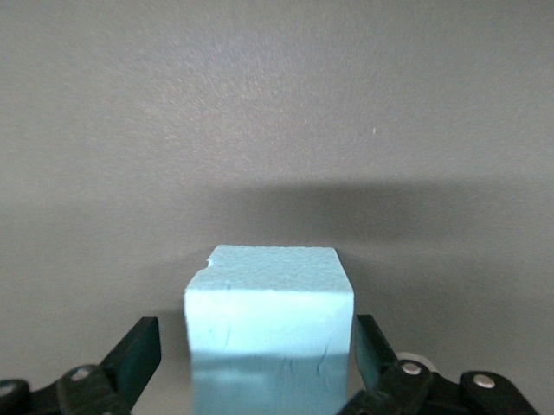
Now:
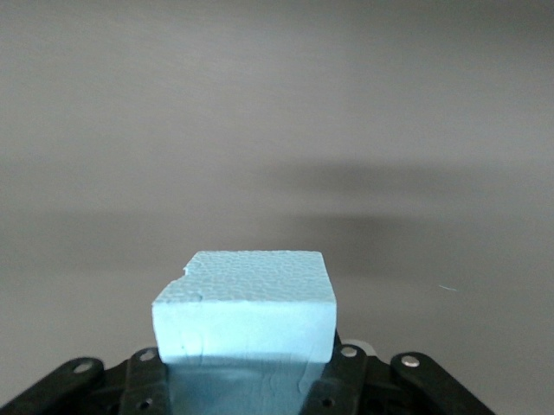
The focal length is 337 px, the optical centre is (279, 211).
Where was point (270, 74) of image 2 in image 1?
[382, 72]
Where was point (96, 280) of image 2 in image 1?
out of view
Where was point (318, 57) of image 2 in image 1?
[484, 27]
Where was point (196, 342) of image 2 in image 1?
moved
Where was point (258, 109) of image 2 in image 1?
[358, 146]
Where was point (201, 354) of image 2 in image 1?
moved
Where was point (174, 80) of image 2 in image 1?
[177, 101]
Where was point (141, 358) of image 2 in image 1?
on the gripper
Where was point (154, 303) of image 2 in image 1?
moved
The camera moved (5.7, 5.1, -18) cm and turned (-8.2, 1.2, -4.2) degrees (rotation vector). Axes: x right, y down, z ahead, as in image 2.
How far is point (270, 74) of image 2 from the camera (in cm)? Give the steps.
Same point in image 1: (382, 72)
Lens distortion: small
Without the rotation = (382, 72) rotated by (8.2, -1.2, 4.2) degrees = (394, 21)
Parallax in x = 394 − 270 = 124 px
Pixels from centre = 394 − 279 = 115 px
Depth = (focal length × move right − pixels from centre × move ahead) ÷ parallax = (337 × 5.7 − 115 × (-18)) ÷ 124 = (1920.9 − (-2070)) ÷ 124 = 3990.9 ÷ 124 = 32.2 cm
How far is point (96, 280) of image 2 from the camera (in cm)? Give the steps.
Same point in image 1: out of view, so can't triangulate
Estimated depth ≈ 39.0 cm
